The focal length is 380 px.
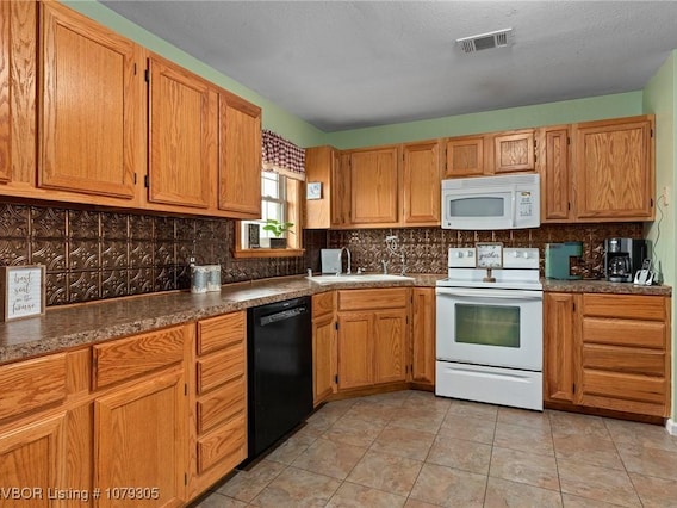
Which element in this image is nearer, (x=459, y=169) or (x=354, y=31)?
(x=354, y=31)

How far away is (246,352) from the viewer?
6.69ft

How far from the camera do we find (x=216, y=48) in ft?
7.94

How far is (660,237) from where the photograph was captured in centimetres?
261

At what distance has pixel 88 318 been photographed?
1552 millimetres

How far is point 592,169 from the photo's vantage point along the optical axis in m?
2.86

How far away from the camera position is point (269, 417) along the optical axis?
7.15 feet

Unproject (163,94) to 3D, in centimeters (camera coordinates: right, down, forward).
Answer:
(-88, -80, 197)

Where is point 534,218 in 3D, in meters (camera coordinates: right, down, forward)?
(1.57, -0.28, 2.98)

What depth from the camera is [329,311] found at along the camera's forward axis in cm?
287

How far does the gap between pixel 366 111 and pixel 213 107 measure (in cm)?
170

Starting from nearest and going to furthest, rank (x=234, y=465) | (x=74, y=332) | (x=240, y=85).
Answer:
1. (x=74, y=332)
2. (x=234, y=465)
3. (x=240, y=85)

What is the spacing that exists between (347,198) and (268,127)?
0.99 meters

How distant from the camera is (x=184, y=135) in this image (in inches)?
81.9

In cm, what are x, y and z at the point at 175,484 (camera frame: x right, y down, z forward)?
(-68, 97, 163)

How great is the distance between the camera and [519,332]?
9.03 feet

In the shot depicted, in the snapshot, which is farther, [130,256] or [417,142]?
[417,142]

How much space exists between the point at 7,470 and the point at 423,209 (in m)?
3.07

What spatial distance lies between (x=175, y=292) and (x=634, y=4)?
9.83ft

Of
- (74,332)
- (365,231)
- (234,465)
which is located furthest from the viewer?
(365,231)

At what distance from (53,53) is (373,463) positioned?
93.4 inches

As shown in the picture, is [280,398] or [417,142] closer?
[280,398]

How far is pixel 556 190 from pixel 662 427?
5.87ft
